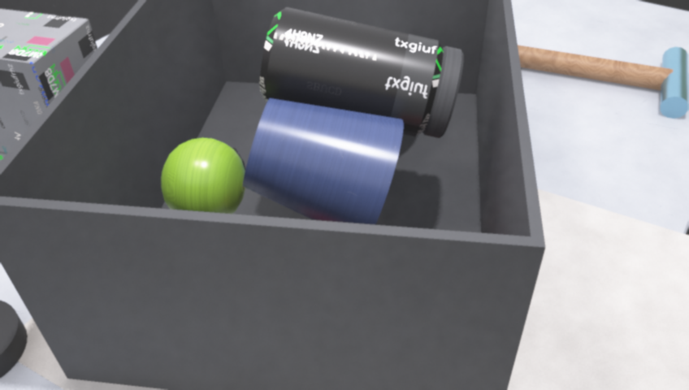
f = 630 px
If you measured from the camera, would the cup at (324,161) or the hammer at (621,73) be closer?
the cup

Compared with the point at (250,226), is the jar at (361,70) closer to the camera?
no

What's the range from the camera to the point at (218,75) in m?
0.708 meters

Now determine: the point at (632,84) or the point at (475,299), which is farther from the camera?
the point at (632,84)

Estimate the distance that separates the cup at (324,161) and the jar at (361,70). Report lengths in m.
0.079 meters

